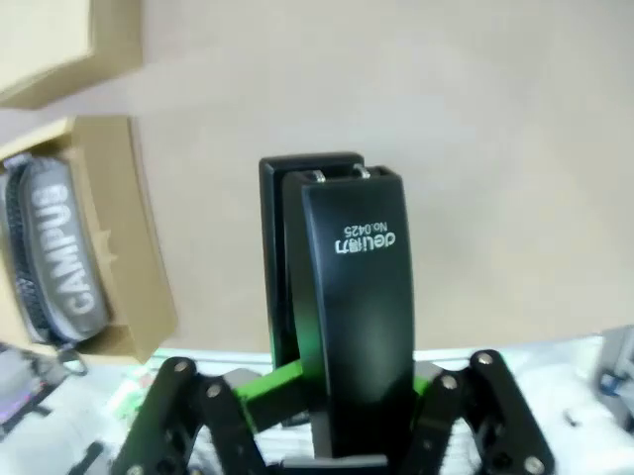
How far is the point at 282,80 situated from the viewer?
0.308m

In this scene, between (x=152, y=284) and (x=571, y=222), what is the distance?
44.8 centimetres

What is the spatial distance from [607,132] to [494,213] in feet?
0.575

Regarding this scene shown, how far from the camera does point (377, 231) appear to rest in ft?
0.289

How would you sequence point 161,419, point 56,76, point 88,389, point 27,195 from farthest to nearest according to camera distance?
point 88,389
point 27,195
point 56,76
point 161,419

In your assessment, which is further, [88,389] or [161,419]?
[88,389]

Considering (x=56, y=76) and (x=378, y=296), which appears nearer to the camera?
(x=378, y=296)

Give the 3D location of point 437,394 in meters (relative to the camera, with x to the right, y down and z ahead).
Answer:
(0.035, 0.044, 0.093)

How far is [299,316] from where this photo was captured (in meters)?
0.096

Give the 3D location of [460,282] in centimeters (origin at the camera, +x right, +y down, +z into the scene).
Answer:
(14.5, 3.9, 34.2)

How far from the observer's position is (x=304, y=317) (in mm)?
93

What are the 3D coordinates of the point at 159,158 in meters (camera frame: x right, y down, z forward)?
(-0.163, -0.088, 0.337)

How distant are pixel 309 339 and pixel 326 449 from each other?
36 mm

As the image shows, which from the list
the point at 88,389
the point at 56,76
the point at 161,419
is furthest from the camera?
the point at 88,389

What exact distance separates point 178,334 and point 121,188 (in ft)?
0.596

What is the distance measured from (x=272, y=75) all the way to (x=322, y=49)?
5.2 cm

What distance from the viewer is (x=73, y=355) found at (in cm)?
31.2

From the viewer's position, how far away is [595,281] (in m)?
0.327

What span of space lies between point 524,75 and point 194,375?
1.206ft

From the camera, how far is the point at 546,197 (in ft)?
1.021

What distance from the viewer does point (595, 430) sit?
0.317 meters

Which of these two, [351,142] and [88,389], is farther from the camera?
[88,389]

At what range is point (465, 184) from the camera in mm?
317
